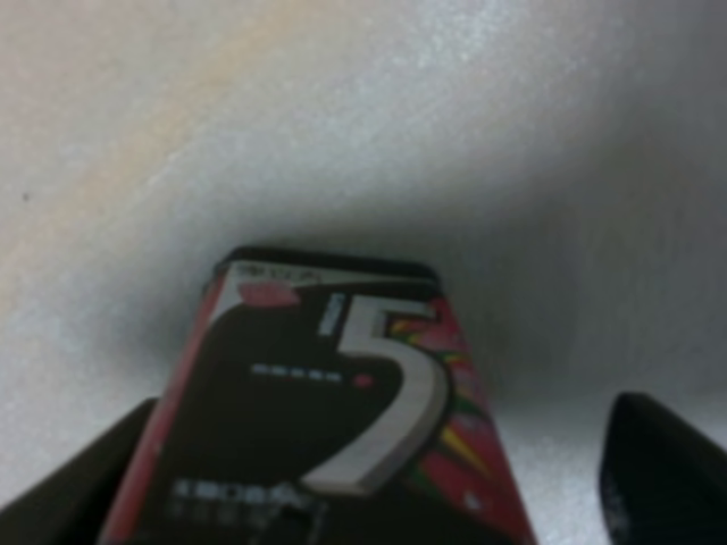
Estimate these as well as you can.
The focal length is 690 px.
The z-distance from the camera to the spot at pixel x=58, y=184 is 11.1 centimeters.
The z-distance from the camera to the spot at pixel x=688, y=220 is 11.2 centimeters.
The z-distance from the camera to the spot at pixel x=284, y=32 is 10.4 centimeters.
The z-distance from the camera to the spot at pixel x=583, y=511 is 12.9 centimeters.
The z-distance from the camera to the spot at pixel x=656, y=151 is 10.9 centimeters.
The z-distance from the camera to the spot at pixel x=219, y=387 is 8.9 centimeters.
